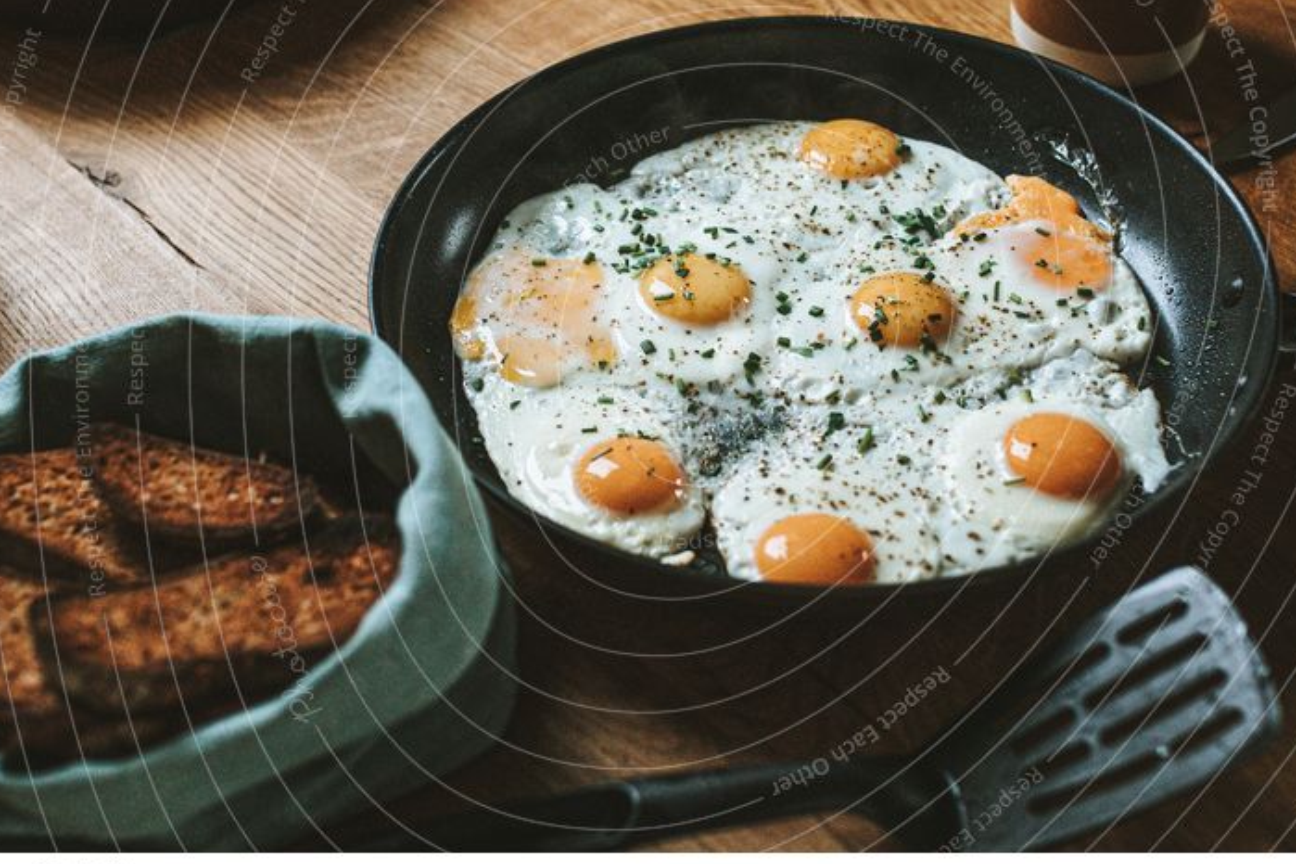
If you stretched a string from the black spatula located at [987, 762] straight to the bread slice located at [221, 625], how long would it be? Round it.
About 22 centimeters.
